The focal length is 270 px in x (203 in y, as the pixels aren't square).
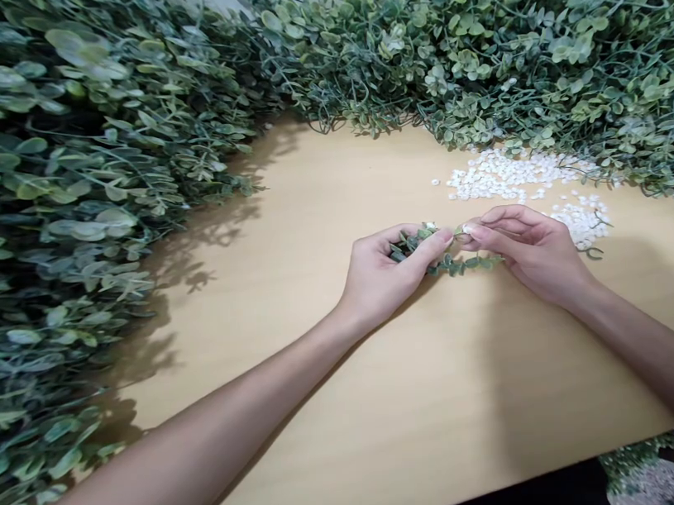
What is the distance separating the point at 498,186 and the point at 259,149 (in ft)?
1.01

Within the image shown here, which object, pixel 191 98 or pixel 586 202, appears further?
pixel 191 98

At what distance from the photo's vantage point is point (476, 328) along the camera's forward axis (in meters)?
0.23

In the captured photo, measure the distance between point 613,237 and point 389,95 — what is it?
0.37 m

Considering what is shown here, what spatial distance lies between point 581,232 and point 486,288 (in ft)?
0.46

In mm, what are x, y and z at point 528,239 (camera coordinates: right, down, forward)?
(175, -14, 212)

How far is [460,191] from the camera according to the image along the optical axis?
0.922 ft

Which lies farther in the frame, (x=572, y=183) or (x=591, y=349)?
(x=572, y=183)

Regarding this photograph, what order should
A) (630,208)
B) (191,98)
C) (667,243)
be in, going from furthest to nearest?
(191,98) → (630,208) → (667,243)

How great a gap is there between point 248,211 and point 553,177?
363 millimetres

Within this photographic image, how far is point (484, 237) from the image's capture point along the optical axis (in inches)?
8.03

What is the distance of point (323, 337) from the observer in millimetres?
228

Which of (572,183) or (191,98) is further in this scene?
(191,98)

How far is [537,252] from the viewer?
0.17 metres

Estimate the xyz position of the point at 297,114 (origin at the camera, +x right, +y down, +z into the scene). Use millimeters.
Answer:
(-51, -249, 401)

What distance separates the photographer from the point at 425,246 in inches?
8.11

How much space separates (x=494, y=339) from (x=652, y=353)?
0.410ft

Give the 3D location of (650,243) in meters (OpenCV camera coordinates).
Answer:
(0.332, -0.008, 0.189)

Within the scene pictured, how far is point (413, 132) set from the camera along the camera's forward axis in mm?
341

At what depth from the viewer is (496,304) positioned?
0.23m

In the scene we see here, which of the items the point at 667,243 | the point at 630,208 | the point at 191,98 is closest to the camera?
the point at 667,243

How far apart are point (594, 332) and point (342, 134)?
1.380ft

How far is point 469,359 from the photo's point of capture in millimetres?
220
